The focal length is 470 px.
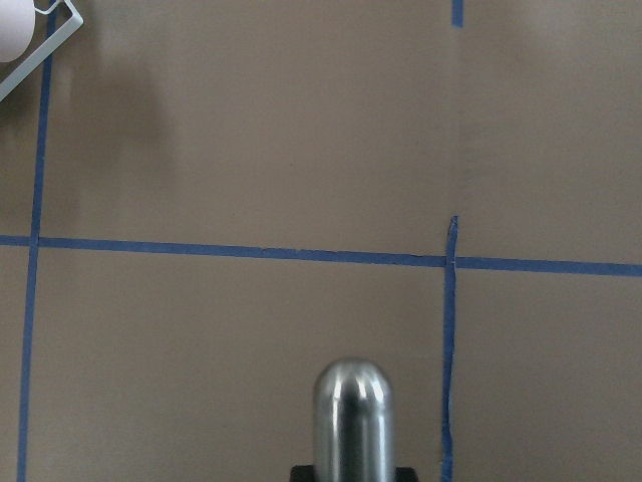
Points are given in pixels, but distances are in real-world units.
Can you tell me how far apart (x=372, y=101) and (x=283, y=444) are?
12.32 inches

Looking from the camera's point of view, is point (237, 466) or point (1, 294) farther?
point (1, 294)

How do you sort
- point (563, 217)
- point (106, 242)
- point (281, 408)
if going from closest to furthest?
point (563, 217), point (281, 408), point (106, 242)

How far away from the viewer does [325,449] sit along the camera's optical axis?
142 millimetres

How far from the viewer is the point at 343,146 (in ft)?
1.366

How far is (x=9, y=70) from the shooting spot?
1.569 ft

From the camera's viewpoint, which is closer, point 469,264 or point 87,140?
point 469,264

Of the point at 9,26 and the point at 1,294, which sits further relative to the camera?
the point at 1,294

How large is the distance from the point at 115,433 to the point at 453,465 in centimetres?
30.7

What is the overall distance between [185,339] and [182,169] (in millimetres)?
160

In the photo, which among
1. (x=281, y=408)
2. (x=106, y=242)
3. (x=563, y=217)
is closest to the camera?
(x=563, y=217)

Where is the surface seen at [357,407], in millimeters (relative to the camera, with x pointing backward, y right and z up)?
(-141, 11, -50)

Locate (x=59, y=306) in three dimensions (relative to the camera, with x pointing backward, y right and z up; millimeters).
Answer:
(-453, -255, -61)

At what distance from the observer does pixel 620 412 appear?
0.371 meters

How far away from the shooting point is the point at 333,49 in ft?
1.382

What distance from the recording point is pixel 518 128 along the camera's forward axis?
39.3 centimetres

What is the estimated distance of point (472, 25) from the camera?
1.320ft

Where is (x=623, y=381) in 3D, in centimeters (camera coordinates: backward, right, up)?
(-37.2, 24.2, -11.0)

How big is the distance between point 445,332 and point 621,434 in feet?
0.513

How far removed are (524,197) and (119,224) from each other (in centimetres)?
36.8

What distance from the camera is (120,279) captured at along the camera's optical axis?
444 mm

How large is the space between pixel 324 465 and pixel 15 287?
44.3cm

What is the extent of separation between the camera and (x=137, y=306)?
440mm
